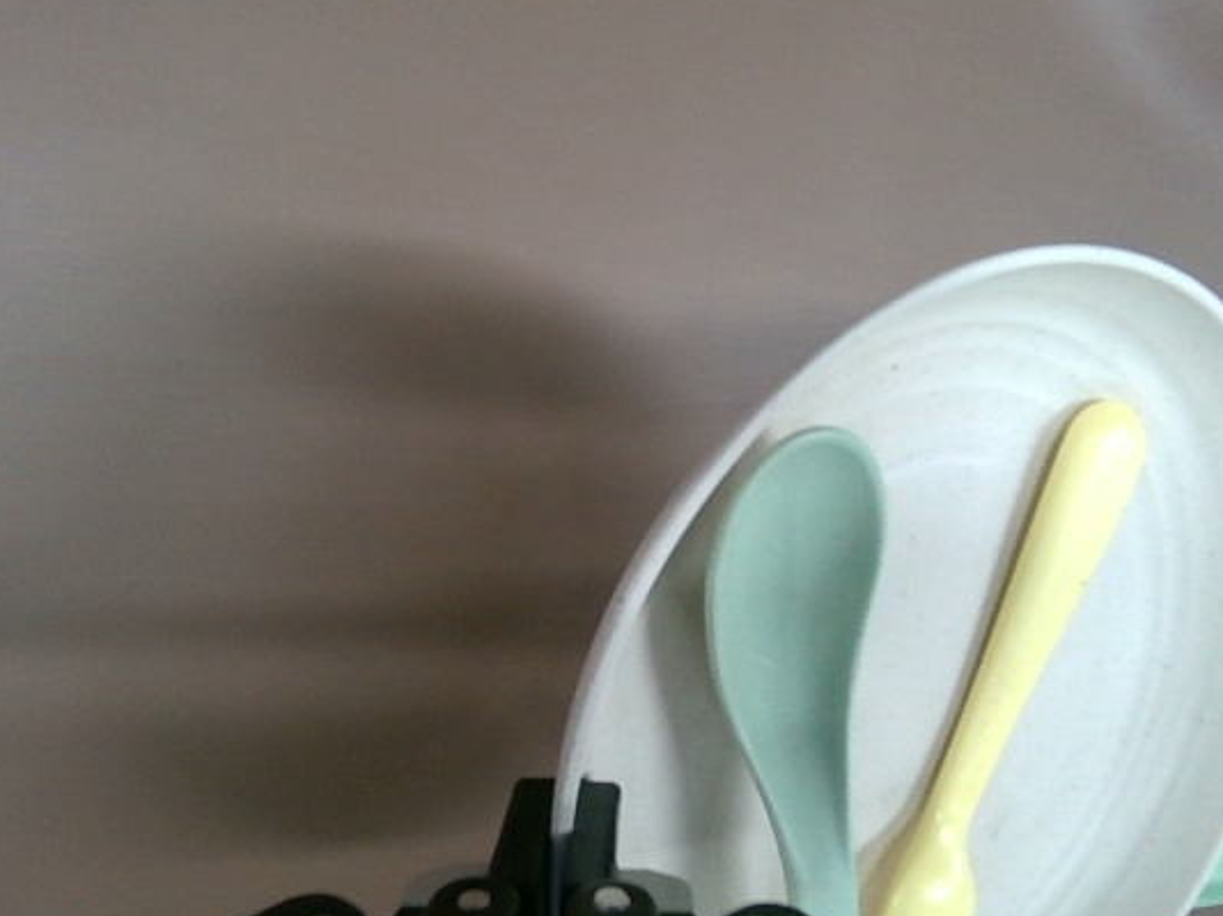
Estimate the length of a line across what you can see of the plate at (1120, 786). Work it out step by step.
Physical span ≈ 14.7 cm
Opposite edges: (863, 870), (1099, 248)
Span in the image = √((1099 - 863)² + (870 - 248)²) = 665 px
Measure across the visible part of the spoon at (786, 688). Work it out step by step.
Physical span ≈ 8.7 cm
Opposite edges: (777, 843), (802, 433)
Span in the image = √((802 - 777)² + (843 - 433)²) = 411 px
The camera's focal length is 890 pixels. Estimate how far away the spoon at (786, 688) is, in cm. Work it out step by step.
Depth = focal length · physical span / span in the image = 890 · 8.7 / 411 = 18.8 cm
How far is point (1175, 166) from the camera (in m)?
0.389
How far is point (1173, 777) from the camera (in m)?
0.231
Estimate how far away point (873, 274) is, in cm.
34.5
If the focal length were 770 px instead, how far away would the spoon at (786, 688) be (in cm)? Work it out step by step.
Depth = focal length · physical span / span in the image = 770 · 8.7 / 411 = 16.3 cm
